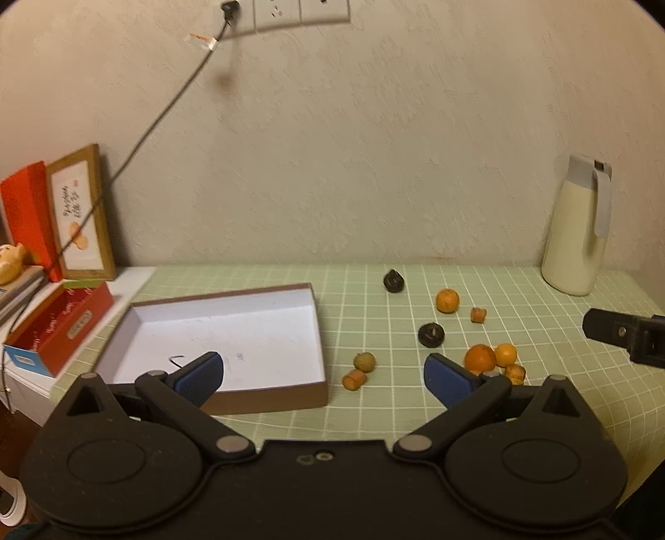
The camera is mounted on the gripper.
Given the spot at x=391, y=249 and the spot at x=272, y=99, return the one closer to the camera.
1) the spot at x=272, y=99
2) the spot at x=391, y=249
1) the spot at x=272, y=99
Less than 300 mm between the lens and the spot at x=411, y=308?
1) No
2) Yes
1) No
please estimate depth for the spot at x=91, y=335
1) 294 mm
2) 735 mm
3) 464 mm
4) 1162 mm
3) 464 mm
